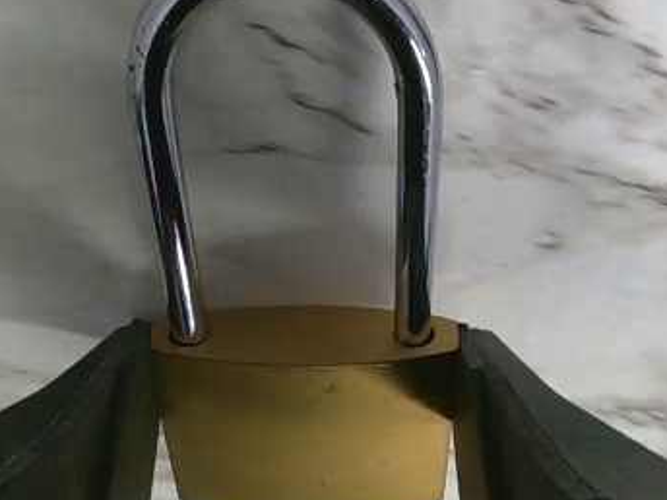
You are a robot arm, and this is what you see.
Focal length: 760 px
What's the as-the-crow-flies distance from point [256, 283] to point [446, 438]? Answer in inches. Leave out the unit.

1.9

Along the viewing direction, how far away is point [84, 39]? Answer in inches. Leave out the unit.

4.3

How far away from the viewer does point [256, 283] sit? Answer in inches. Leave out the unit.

5.9

